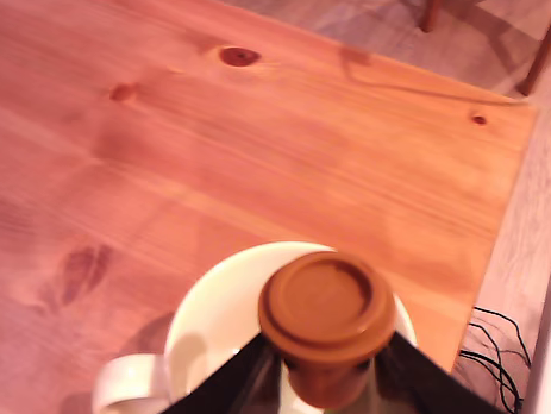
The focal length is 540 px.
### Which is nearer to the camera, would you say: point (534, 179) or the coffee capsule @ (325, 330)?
The coffee capsule @ (325, 330)

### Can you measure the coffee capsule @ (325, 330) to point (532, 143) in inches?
54.7 inches

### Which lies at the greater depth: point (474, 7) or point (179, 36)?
Point (474, 7)

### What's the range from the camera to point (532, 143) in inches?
52.2 inches

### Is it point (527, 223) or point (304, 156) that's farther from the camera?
Point (527, 223)

